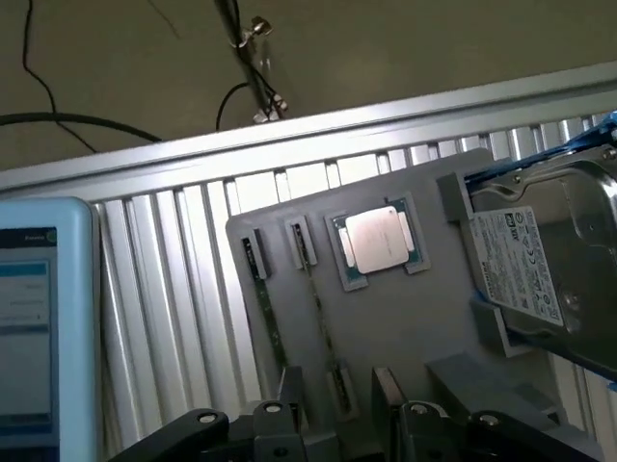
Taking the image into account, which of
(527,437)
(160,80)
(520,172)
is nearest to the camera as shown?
(527,437)

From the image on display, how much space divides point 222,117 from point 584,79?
937 mm

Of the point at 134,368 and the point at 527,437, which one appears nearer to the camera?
the point at 527,437

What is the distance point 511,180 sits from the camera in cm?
20.1

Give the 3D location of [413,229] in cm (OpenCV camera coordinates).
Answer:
(7.6, -0.4, 27.2)

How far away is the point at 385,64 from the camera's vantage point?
3.693ft

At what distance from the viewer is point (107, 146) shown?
1.09m

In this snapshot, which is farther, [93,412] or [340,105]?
[340,105]

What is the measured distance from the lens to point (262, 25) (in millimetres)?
468

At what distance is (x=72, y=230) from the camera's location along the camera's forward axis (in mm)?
254

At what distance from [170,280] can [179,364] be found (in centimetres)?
6.4

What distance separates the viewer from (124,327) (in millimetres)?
287

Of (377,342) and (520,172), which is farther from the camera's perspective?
(377,342)

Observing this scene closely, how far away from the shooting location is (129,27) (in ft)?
3.67

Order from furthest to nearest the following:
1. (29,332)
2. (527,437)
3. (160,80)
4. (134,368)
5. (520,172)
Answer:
(160,80), (134,368), (29,332), (520,172), (527,437)

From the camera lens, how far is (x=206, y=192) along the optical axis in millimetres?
290

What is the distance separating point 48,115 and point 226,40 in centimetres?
89.6

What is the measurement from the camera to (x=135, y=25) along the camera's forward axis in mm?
1117

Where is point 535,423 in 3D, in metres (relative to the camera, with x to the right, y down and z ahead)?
(0.091, 0.076, 0.150)

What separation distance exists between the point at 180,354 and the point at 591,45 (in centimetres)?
141.6

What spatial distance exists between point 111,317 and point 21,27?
1.29 metres

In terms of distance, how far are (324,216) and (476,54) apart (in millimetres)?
1118

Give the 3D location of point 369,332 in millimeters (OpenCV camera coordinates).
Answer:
(46, 72, 281)
